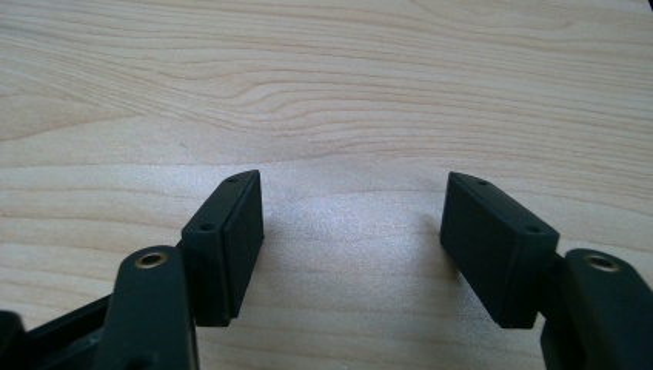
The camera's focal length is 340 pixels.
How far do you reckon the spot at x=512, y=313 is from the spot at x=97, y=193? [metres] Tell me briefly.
Measured in 3D, the distance from the spot at x=512, y=313 to the spot at x=97, y=193 is 0.128 metres.
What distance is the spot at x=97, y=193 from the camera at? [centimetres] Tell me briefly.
The spot at x=97, y=193 has a depth from the camera of 11.4 centimetres.
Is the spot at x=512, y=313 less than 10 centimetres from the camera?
Yes
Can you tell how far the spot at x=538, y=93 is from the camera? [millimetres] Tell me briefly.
The spot at x=538, y=93 sits 136 millimetres from the camera.
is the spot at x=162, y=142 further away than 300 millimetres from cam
No
